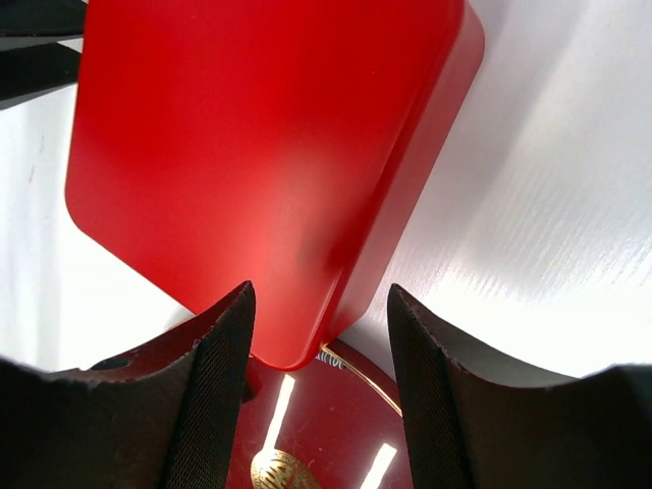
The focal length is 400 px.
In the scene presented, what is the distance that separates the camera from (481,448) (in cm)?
6.0

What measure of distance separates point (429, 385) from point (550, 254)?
0.427 feet

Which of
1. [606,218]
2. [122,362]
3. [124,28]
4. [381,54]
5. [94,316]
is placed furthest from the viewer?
[94,316]

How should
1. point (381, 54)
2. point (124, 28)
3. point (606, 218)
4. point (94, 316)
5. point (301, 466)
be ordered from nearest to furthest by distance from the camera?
point (381, 54) → point (606, 218) → point (124, 28) → point (301, 466) → point (94, 316)

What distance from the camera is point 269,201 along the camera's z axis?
173 millimetres

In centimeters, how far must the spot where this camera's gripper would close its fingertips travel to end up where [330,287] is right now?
2.0

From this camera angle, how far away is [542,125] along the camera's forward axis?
0.574 ft

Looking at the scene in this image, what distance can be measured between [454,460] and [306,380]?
209mm

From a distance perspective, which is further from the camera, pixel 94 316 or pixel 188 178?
pixel 94 316

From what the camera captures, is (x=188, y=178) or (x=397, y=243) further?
(x=397, y=243)

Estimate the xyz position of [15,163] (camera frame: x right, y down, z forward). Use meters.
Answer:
(-0.329, -0.085, 0.417)

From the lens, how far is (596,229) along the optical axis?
0.172 meters

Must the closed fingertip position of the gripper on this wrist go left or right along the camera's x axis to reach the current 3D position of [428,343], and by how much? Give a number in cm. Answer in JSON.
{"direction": "right", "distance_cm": 2.6}

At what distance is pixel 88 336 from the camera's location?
16.16 inches

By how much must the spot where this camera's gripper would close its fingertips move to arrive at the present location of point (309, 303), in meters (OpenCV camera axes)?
(-0.005, 0.008, 0.025)

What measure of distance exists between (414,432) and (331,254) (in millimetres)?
81

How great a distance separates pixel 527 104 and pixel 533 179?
34 mm

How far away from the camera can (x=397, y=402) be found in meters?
0.209

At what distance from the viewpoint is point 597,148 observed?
16.6cm

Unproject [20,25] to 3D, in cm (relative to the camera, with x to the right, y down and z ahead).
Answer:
(-16.6, -11.8, 21.4)

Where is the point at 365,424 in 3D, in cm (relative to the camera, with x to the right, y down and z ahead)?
(2.4, 11.4, 25.2)

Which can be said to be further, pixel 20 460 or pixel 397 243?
pixel 397 243

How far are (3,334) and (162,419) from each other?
0.618 metres

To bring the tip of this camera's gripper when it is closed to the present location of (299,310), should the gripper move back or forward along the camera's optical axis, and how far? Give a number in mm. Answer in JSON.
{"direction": "forward", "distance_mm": 28}

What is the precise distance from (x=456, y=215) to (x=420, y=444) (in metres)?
0.133

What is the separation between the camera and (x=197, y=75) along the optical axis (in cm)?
17.9

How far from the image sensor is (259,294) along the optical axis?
185 millimetres
